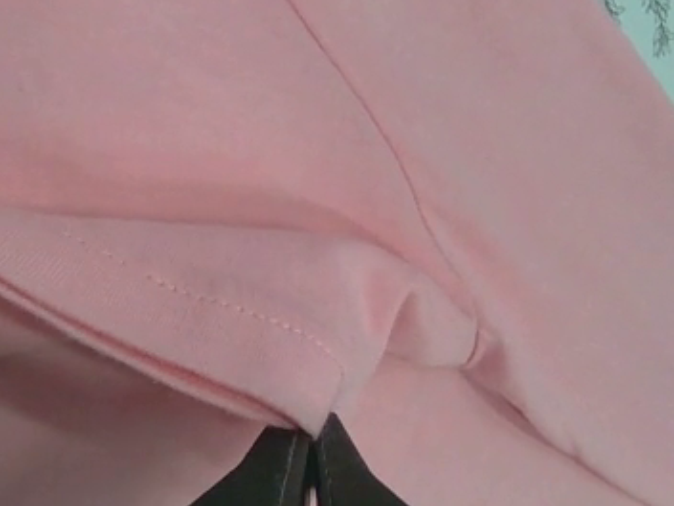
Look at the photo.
Which is closer: the pink cloth at (292,359), the spot at pixel (498,194)?
The pink cloth at (292,359)

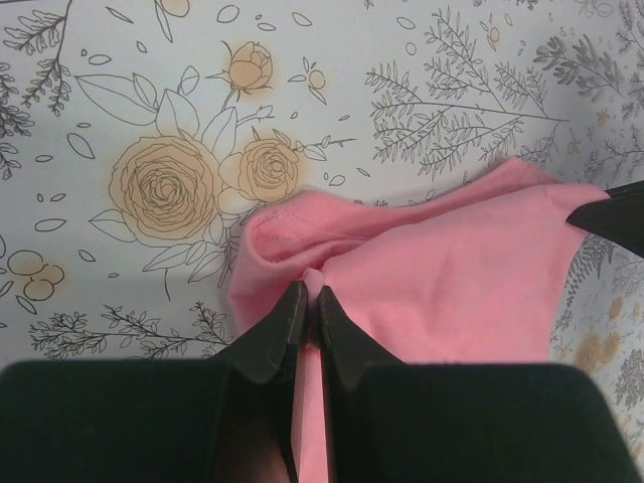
Which is closer: the pink cloth at (403,283), the spot at pixel (581,213)?
The pink cloth at (403,283)

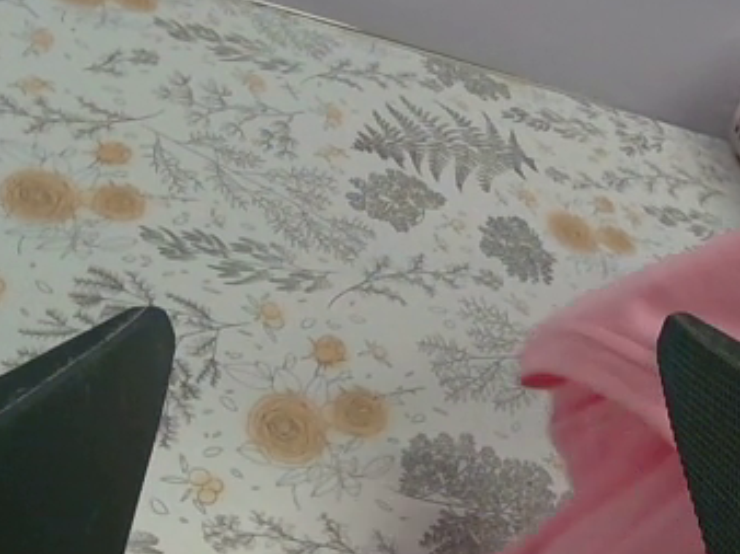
Which is closer: the spot at pixel (664,228), the spot at pixel (14,504)?
The spot at pixel (14,504)

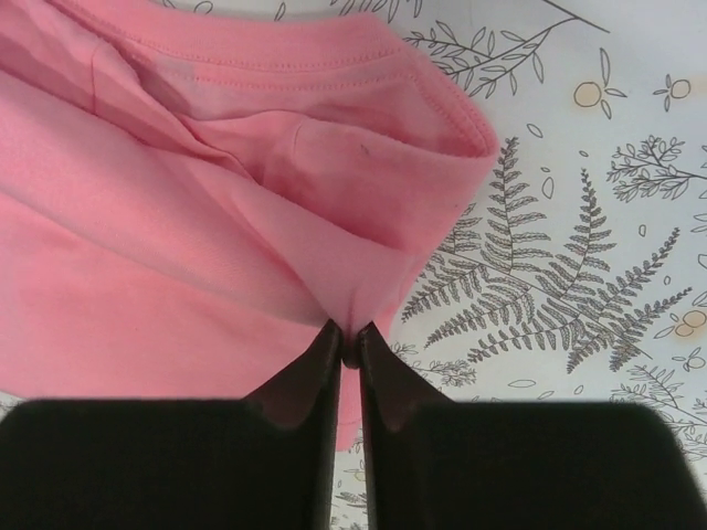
Which is closer: the spot at pixel (583,89), the spot at pixel (176,346)?
The spot at pixel (583,89)

